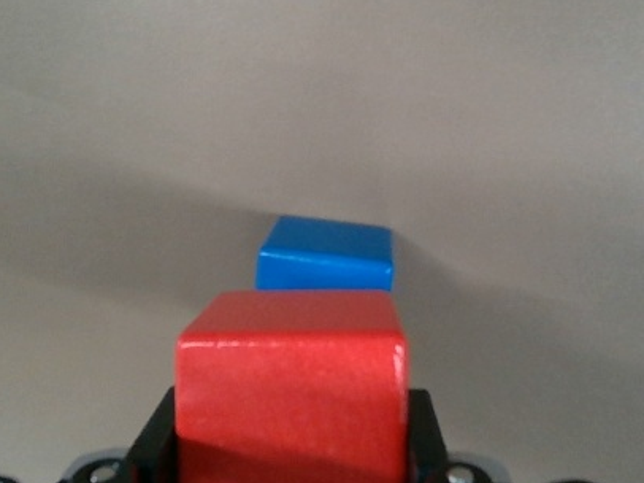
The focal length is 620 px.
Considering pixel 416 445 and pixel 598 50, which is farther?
pixel 598 50

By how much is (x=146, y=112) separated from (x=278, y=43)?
0.206 ft

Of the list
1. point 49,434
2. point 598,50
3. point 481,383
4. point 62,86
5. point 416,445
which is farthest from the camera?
point 49,434

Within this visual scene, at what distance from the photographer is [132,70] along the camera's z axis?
253 mm

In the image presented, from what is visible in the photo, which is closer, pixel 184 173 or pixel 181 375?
pixel 181 375

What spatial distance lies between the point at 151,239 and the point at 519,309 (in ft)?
0.54

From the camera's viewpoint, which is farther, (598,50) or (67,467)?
(67,467)

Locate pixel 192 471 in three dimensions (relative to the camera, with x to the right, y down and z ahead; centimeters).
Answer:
(-2.8, 4.9, 13.6)

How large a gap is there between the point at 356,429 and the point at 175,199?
161 mm

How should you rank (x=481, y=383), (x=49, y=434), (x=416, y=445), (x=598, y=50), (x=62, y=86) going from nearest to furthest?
1. (x=416, y=445)
2. (x=598, y=50)
3. (x=62, y=86)
4. (x=481, y=383)
5. (x=49, y=434)

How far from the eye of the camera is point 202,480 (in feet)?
0.45

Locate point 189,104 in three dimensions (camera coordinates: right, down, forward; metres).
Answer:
(-0.055, -0.057, 0.255)

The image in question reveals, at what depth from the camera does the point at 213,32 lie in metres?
0.24

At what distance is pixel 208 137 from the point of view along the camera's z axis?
0.846ft

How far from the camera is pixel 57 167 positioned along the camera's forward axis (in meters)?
0.27

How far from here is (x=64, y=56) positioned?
254 millimetres

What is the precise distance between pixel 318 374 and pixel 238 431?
0.02 meters

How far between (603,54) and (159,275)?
0.21 m

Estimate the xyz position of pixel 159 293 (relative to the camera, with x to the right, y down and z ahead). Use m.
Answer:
(-0.073, 0.023, 0.280)

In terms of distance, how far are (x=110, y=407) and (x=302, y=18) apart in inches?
7.89

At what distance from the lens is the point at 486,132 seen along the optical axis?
0.25 m

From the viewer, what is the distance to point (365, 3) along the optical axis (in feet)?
0.78

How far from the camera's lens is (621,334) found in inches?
10.49
